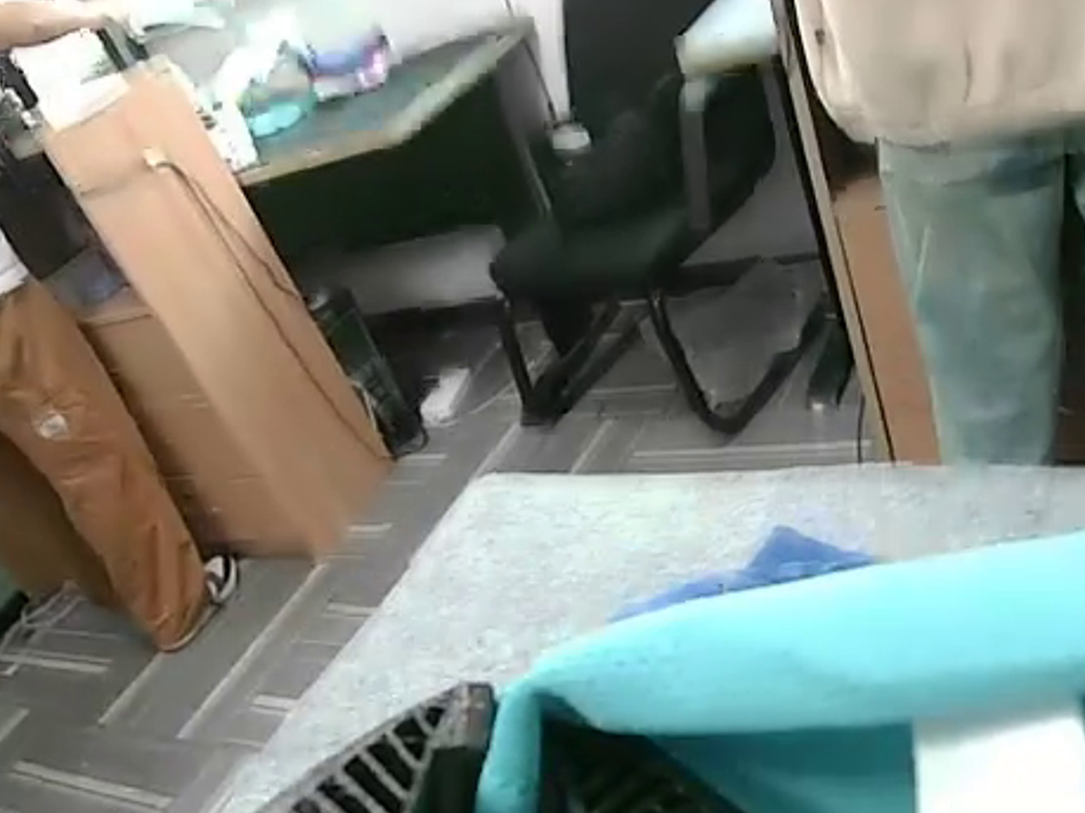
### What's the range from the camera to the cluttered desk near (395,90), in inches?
87.2 inches

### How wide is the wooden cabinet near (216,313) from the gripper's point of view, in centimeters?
38.5 centimeters

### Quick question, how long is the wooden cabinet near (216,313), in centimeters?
94.8 centimeters

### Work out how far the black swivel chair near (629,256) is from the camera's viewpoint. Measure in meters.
1.943 meters

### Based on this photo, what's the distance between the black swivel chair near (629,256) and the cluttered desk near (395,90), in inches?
26.4 inches

